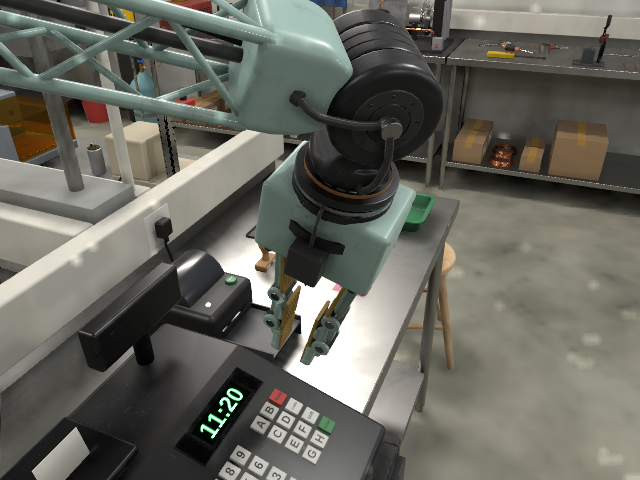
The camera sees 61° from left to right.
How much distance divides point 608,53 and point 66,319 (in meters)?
3.272

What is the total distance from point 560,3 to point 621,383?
2373 millimetres

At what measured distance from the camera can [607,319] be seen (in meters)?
2.428

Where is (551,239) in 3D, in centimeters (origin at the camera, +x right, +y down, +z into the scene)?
(129.1, -0.3, 302.7)

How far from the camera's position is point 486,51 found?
3.273 metres

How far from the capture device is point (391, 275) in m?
1.251

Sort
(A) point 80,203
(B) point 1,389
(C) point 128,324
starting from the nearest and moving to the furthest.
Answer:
(C) point 128,324
(B) point 1,389
(A) point 80,203

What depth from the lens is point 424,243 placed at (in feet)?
4.499

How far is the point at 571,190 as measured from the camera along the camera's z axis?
3.558 meters

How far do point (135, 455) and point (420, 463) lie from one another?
4.622ft

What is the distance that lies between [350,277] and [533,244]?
9.036 ft

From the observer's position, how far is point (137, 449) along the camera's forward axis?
0.602 meters

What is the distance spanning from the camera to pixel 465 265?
281.2 centimetres

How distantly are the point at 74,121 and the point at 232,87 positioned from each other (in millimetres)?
5068

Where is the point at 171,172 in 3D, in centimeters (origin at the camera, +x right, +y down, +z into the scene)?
(-43.6, -19.8, 159.4)

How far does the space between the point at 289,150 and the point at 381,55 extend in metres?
3.916

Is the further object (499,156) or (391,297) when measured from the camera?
(499,156)

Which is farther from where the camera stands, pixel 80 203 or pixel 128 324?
pixel 80 203

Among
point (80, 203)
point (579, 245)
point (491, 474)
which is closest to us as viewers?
point (80, 203)

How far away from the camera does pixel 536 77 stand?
3.580 meters

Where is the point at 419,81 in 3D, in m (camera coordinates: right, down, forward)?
(0.065, -0.103, 0.354)

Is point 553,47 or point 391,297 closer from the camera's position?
point 391,297

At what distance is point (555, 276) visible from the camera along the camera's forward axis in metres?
2.719
